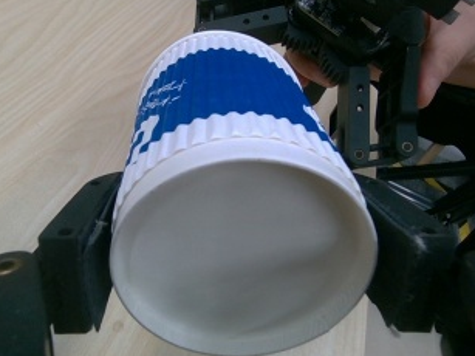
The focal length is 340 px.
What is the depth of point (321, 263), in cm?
7.4
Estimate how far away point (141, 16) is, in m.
0.39
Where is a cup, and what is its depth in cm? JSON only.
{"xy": [242, 257], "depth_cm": 7.4}
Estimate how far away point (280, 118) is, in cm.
7.2
